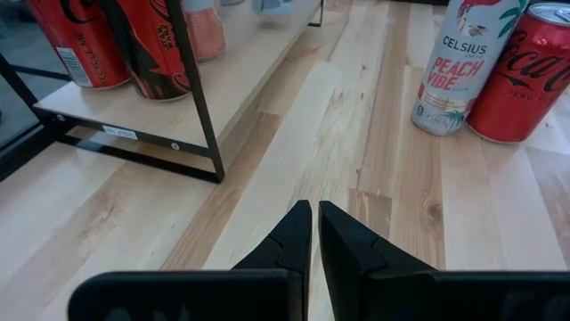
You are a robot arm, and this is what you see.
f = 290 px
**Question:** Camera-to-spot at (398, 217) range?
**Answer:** Estimated at 24.8 cm.

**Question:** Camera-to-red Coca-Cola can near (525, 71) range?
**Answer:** Estimated at 25.2 cm.

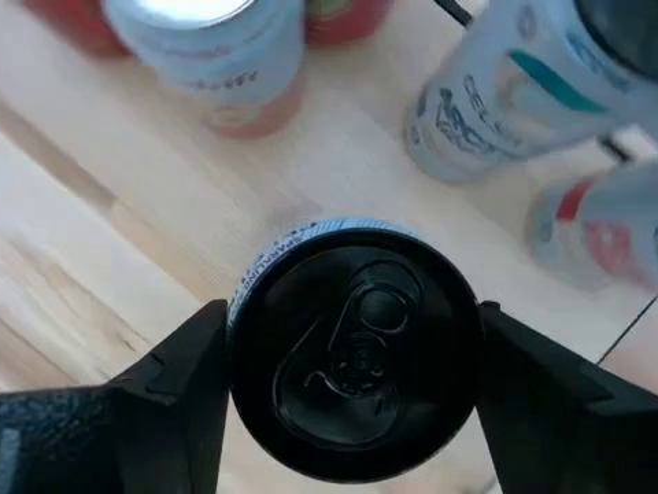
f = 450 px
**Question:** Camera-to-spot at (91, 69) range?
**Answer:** Estimated at 24.4 cm.

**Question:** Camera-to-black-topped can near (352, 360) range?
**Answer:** Estimated at 9.1 cm.

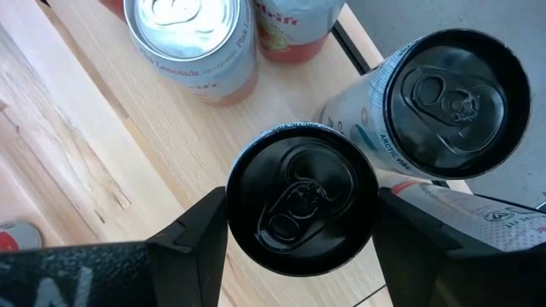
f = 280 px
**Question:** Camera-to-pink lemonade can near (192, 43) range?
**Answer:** Estimated at 13.4 cm.

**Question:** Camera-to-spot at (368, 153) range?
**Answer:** Estimated at 12.6 cm.

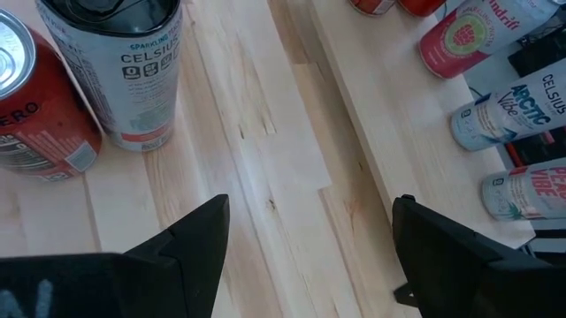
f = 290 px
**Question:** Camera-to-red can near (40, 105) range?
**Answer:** Estimated at 13.6 cm.

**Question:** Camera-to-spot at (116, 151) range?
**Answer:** Estimated at 24.0 cm.

